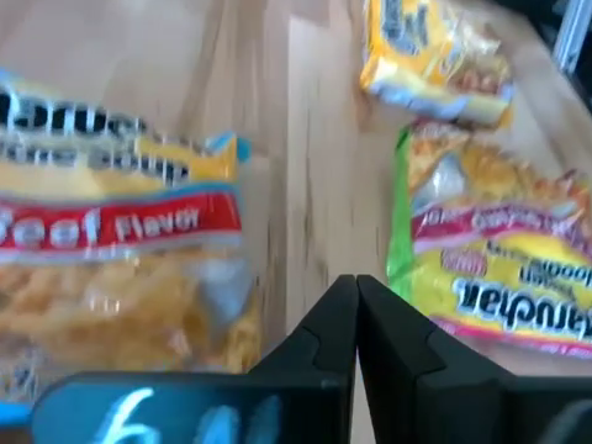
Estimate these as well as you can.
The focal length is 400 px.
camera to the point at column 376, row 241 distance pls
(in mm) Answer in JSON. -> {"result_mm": 191}
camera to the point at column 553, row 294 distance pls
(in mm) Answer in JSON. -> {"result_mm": 166}
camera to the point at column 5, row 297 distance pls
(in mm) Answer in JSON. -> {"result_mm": 92}
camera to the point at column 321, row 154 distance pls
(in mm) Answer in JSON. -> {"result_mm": 213}
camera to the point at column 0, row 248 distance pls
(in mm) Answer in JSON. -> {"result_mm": 95}
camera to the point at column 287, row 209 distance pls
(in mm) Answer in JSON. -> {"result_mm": 185}
